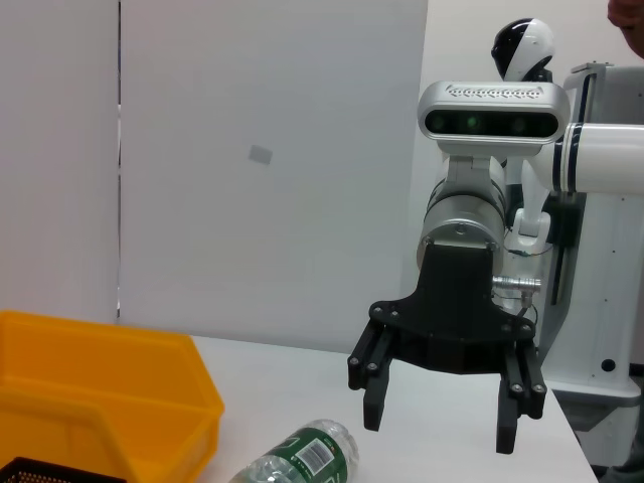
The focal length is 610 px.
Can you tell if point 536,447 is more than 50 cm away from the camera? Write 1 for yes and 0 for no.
1

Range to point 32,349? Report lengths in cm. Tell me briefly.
Looks like 54.9 cm.

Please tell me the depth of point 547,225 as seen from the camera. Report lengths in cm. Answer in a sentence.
I'd say 183.5 cm.

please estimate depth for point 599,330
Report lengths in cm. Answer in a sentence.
It's 197.9 cm away.

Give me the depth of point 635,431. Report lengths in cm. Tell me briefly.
About 197.3 cm from the camera.

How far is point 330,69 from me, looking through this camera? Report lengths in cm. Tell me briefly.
79.2 cm or so.

